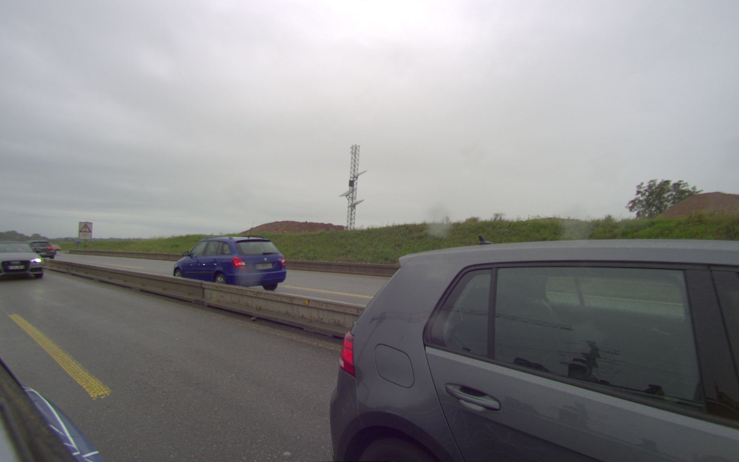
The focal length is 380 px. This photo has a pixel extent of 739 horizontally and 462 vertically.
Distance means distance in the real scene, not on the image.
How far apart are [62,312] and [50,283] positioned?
7.43 metres

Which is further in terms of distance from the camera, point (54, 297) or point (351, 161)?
point (351, 161)

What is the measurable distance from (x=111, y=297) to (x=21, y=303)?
1.74 m

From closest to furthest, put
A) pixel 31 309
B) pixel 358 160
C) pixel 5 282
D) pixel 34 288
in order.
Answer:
pixel 31 309 < pixel 34 288 < pixel 5 282 < pixel 358 160

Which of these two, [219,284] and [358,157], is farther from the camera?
[358,157]

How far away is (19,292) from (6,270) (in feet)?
16.2

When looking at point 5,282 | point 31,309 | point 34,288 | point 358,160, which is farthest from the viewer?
point 358,160

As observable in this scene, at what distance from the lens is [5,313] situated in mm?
7555

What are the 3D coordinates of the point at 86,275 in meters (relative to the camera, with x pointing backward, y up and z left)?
(-14.88, -1.70, 10.74)

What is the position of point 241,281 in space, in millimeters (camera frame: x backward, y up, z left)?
(-9635, -1267, 3076)

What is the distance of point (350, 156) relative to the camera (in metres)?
43.8

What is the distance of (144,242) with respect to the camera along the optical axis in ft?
185

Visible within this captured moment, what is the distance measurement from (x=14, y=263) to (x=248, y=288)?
1192 centimetres

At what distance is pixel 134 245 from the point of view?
178 ft

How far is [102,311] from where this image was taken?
25.3ft

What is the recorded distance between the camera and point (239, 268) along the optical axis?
8.91 meters

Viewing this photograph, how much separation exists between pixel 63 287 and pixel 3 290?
138 centimetres

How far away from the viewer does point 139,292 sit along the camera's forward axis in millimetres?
10705

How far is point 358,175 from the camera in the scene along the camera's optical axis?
43.8 meters

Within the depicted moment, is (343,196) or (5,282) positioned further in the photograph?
(343,196)

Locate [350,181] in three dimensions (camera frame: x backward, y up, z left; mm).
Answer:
(-43649, 5290, 1468)

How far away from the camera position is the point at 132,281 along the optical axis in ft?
37.4

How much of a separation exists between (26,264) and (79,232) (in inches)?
1434
